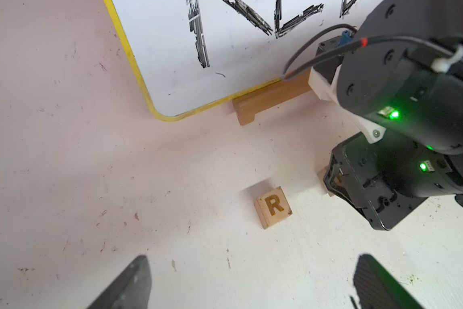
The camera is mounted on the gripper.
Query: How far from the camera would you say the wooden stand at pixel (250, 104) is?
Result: 32.1 centimetres
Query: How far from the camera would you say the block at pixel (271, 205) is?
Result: 29.4 centimetres
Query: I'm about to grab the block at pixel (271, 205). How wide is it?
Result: 3.4 centimetres
